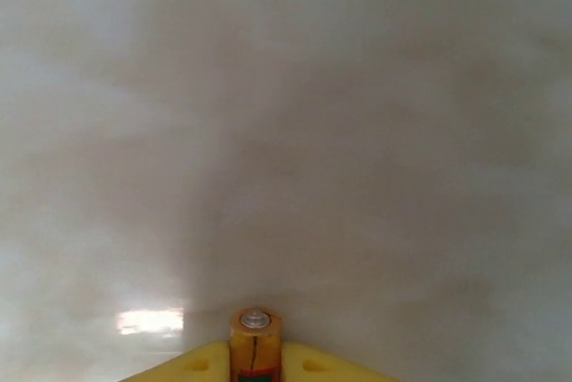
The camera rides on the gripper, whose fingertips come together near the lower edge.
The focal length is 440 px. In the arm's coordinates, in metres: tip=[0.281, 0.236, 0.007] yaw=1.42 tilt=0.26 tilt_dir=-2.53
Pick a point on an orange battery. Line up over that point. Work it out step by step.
Orange battery: at (255, 356)
Where the gripper would land: (258, 365)
Error right in the image ≈ 0.001 m
Error up in the image ≈ 0.008 m
Image right, in the arm's axes = (cos(yaw), sin(yaw)) = (cos(1.42), sin(1.42)) = (0.150, 0.989)
Image up, in the arm's axes = (-sin(yaw), cos(yaw)) = (-0.989, 0.150)
Move = error right × image right + error up × image up = 0.001 × (0.150, 0.989) + 0.008 × (-0.989, 0.150) = (-0.008, 0.002) m
Target = tip + move = (0.281, 0.236) + (-0.008, 0.002) = (0.273, 0.238) m
Distance to move = √((-0.008)² + 0.002²) = 0.008 m
Lined up to begin with (within 0.02 m)? 0.008 < 0.02, so yes
